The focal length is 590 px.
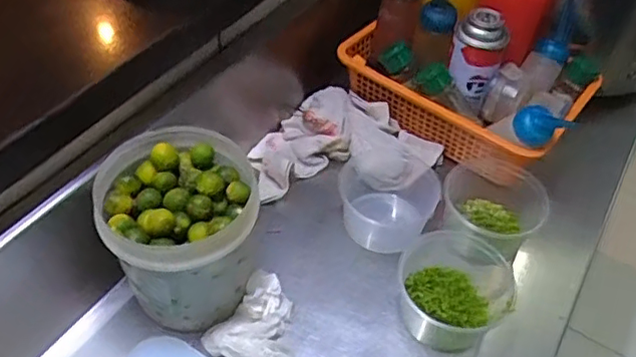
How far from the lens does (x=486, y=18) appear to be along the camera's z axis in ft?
2.188

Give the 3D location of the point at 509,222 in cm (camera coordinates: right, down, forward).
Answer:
(22.8, 5.2, 69.9)

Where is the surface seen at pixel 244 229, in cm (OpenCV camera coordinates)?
(-6.3, 4.4, 50.4)

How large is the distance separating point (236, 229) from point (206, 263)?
0.124 feet

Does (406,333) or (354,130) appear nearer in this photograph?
(406,333)

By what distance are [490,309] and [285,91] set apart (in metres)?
0.385

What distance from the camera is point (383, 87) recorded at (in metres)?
0.738

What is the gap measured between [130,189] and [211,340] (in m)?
0.162

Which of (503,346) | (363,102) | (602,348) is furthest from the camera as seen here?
(602,348)

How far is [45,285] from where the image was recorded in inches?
26.68

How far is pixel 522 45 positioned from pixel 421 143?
204mm

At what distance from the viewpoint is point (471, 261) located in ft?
2.182

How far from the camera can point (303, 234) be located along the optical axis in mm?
682

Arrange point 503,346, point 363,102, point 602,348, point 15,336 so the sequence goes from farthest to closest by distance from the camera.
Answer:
point 602,348, point 363,102, point 15,336, point 503,346

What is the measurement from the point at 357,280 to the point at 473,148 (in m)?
0.220

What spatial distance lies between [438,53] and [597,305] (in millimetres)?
1029

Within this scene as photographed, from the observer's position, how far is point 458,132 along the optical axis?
0.714 metres

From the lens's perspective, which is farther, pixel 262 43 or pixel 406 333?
pixel 262 43

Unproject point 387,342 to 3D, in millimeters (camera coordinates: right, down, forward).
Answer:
(71, 167, 597)

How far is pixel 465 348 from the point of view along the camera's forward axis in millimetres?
588

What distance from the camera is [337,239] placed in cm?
67.9

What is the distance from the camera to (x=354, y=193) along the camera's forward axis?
0.714 metres

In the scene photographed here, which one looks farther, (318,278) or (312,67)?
(312,67)
